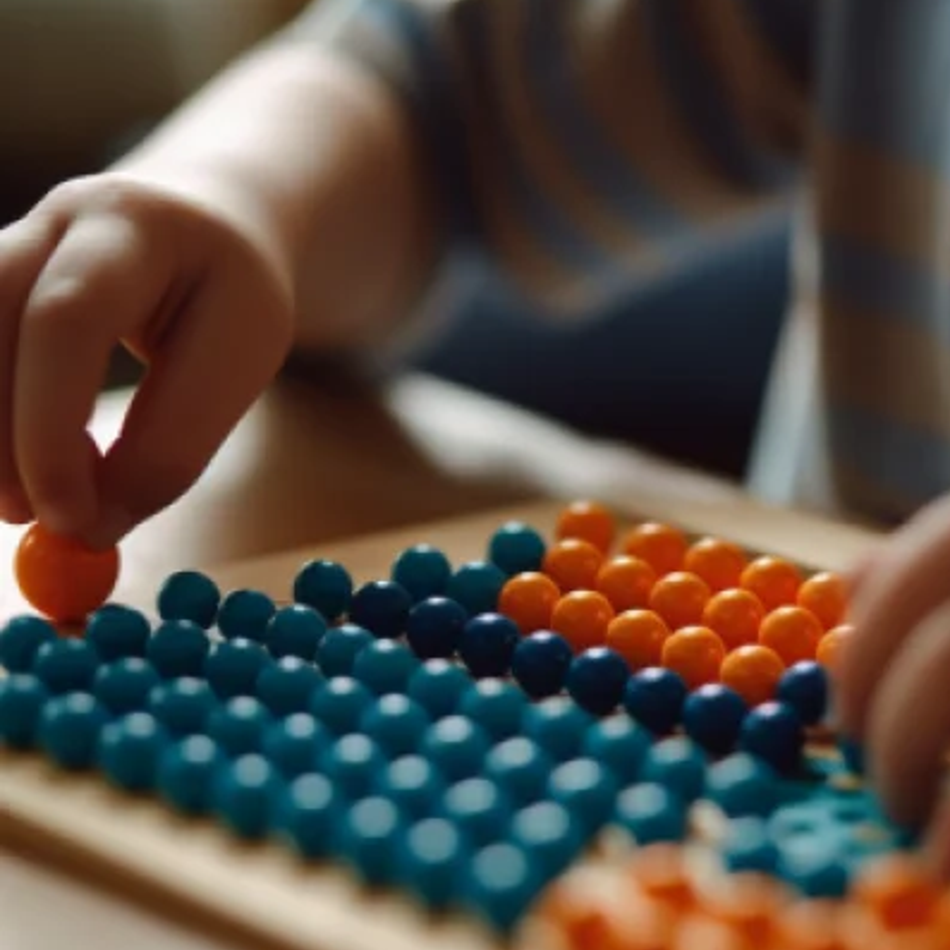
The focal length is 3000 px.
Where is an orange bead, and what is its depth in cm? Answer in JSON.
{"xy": [63, 575], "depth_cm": 43.7}
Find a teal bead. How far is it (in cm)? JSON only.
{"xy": [190, 774], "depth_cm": 37.3}
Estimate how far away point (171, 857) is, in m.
0.36
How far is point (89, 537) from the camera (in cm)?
44.0
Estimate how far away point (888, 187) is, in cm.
60.2
